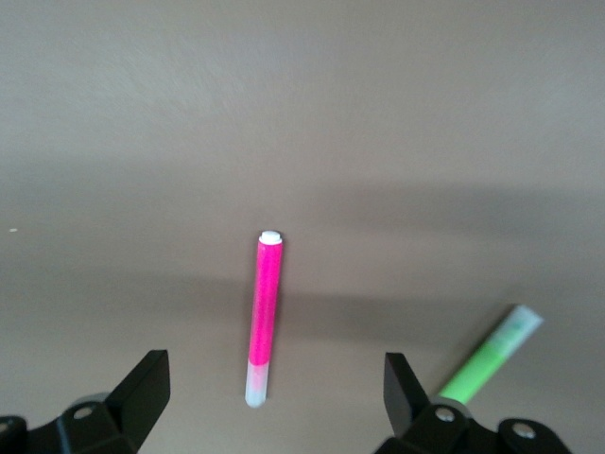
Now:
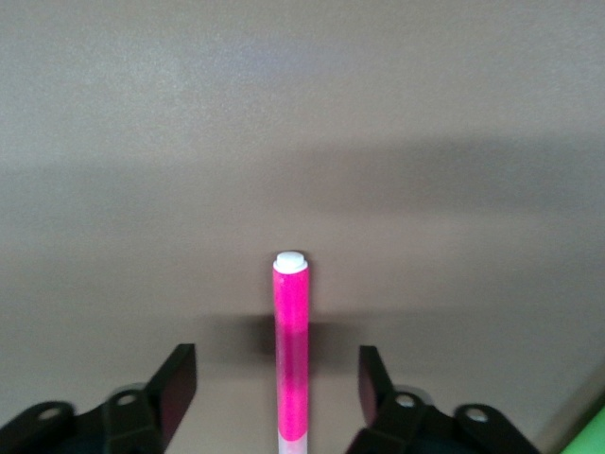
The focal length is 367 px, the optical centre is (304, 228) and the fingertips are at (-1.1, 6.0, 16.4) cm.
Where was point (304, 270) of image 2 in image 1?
[279, 243]
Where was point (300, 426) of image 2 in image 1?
[264, 356]
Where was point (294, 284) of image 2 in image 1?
[271, 253]
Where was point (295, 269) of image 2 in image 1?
[273, 242]
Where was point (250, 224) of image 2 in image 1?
[246, 209]
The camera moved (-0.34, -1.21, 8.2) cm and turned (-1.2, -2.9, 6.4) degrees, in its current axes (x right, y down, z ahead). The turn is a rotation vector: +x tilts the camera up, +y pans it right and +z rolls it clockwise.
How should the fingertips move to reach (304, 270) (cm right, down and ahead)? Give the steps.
Match in image 1: (279, 243)
Lens distortion: small
With the camera's turn undone = (279, 243) rotated by (1.2, 2.9, -6.4) degrees = (299, 237)
Disparity in y = 237 - 270 = -33 px
Pixels from centre = 237 - 228 = 9 px
Depth = (focal length * move down - pixels from centre * move ahead) / disparity = (367 * (-1.21) - 9 * 8.2) / (-33) = (-444.07 - 73.8) / (-33) = -517.87 / (-33) = 15.7 cm
Right of the camera = (x - centre x) * depth / focal length = (304 - 304) * 15.7 / 367 = 0.0 cm
Down from the camera = (y - centre y) * depth / focal length = (270 - 228) * 15.7 / 367 = 1.8 cm
Offset = (right, down, depth) - fingertips = (0.0, 1.8, 15.7) - (-1.1, 6.0, 16.4) = (1.1, -4.2, -0.7) cm
Between the fingers? no
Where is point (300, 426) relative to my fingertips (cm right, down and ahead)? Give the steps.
Match in image 1: (264, 356)
Lens distortion: small
With the camera's turn undone = (264, 356) rotated by (1.2, 2.9, -6.4) degrees = (297, 350)
Disparity in y = 350 - 426 = -76 px
Pixels from centre = 350 - 228 = 122 px
Depth = (focal length * move down - pixels from centre * move ahead) / disparity = (367 * (-1.21) - 122 * 8.2) / (-76) = (-444.07 - 1000.4) / (-76) = -1444.47 / (-76) = 19.0 cm
Right of the camera = (x - centre x) * depth / focal length = (300 - 304) * 19.0 / 367 = -0.2 cm
Down from the camera = (y - centre y) * depth / focal length = (426 - 228) * 19.0 / 367 = 10.3 cm
Offset = (right, down, depth) - fingertips = (-0.2, 10.3, 19.0) - (-1.1, 6.0, 16.4) = (0.9, 4.3, 2.6) cm
Between the fingers? no
